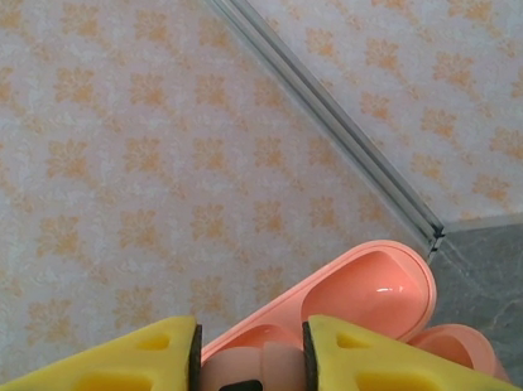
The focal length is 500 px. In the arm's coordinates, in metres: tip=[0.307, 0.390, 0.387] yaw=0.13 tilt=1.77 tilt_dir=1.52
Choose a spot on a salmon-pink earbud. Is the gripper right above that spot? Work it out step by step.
Salmon-pink earbud: pixel (252, 386)
Where the gripper would land: (260, 343)
Error right in the picture ≈ -0.004 m
Error up in the picture ≈ -0.008 m
Picture right, in the arm's axes = (cos(yaw), sin(yaw)) = (cos(0.13), sin(0.13)) = (0.992, 0.130)
Picture up, in the arm's axes = (-sin(yaw), cos(yaw)) = (-0.130, 0.992)
Move = error right * picture right + error up * picture up = -0.004 * (0.992, 0.130) + (-0.008) * (-0.130, 0.992) = (-0.003, -0.008) m
New position = tip + move = (0.307, 0.390) + (-0.003, -0.008) = (0.304, 0.382) m
Distance to move = sqrt((-0.003)^2 + (-0.008)^2) = 0.009 m
Lined up (within 0.02 m)? 0.009 < 0.02, so yes
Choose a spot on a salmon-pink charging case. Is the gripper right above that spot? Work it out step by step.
Salmon-pink charging case: pixel (378, 288)
Where the gripper would land: (260, 343)
Error right in the picture ≈ 0.021 m
Error up in the picture ≈ 0.014 m
Picture right, in the arm's axes = (cos(yaw), sin(yaw)) = (cos(0.13), sin(0.13)) = (0.992, 0.130)
Picture up, in the arm's axes = (-sin(yaw), cos(yaw)) = (-0.130, 0.992)
Move = error right * picture right + error up * picture up = 0.021 * (0.992, 0.130) + 0.014 * (-0.130, 0.992) = (0.019, 0.017) m
New position = tip + move = (0.307, 0.390) + (0.019, 0.017) = (0.326, 0.407) m
Distance to move = sqrt(0.019^2 + 0.017^2) = 0.025 m
Lined up (within 0.02 m)? 0.025 >= 0.02, so no
